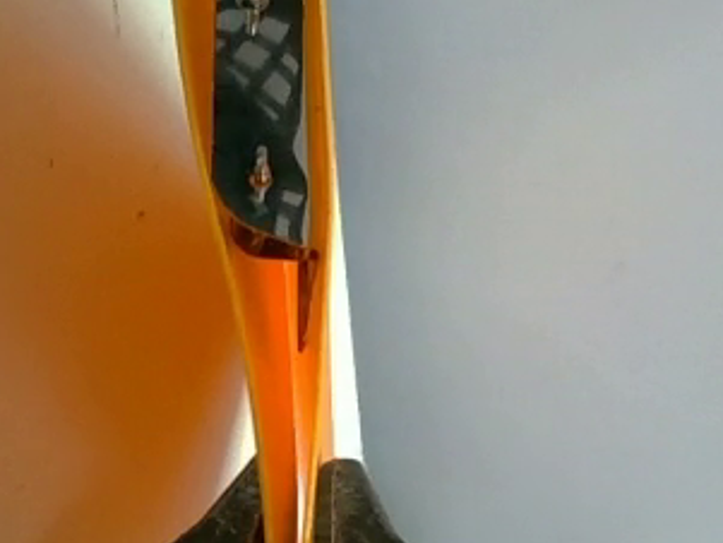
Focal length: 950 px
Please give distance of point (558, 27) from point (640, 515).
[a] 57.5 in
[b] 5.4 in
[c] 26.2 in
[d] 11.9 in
[d] 11.9 in
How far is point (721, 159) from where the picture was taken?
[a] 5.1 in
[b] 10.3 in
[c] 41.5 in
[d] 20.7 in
[d] 20.7 in
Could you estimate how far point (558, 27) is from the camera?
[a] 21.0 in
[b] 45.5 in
[a] 21.0 in
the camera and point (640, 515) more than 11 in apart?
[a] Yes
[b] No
[a] Yes
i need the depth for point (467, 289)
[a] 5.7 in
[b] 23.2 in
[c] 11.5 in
[b] 23.2 in
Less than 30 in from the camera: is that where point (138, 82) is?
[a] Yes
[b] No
[a] Yes
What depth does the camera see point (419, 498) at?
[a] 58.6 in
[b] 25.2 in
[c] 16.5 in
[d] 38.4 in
[b] 25.2 in
